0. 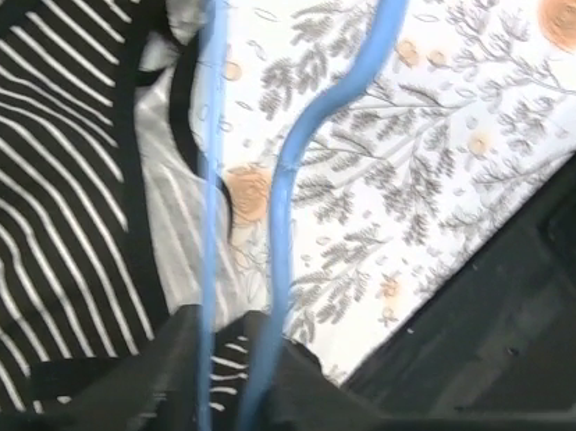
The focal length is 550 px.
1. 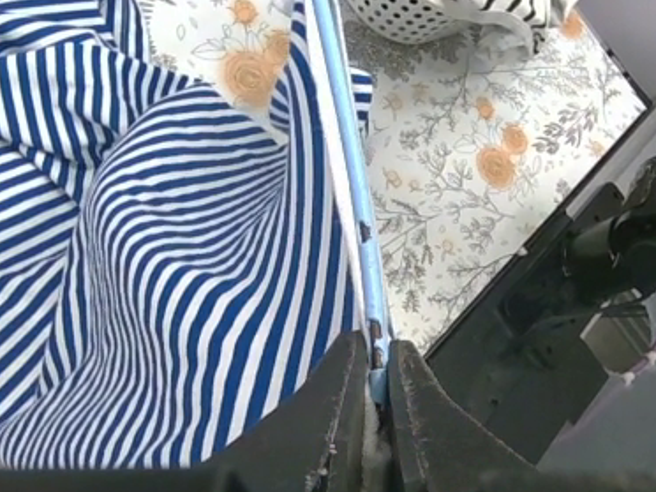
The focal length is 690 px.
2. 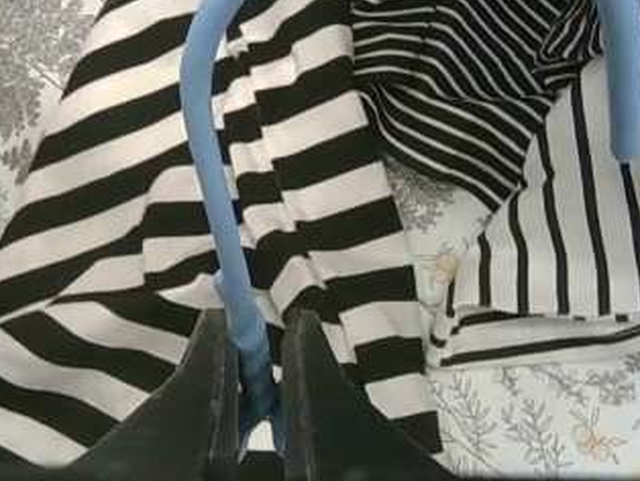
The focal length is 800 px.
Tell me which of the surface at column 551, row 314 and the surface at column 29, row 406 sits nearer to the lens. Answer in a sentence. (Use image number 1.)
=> Pretty sure it's the surface at column 29, row 406.
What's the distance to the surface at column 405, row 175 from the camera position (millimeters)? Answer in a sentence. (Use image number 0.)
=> It's roughly 315 mm from the lens.
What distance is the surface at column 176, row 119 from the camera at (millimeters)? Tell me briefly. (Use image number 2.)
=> Somewhere near 457 mm.
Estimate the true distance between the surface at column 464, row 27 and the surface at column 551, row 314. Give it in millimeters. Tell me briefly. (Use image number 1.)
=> About 262 mm, straight-line.
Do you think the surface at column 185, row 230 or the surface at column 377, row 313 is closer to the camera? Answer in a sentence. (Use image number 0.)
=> It looks like the surface at column 185, row 230 is nearer.
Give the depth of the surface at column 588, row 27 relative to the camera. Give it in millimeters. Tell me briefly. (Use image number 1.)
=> About 720 mm from the camera.
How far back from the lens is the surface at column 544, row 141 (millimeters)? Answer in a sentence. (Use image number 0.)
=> It's 344 mm away.
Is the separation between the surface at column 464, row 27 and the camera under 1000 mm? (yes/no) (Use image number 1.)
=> Yes
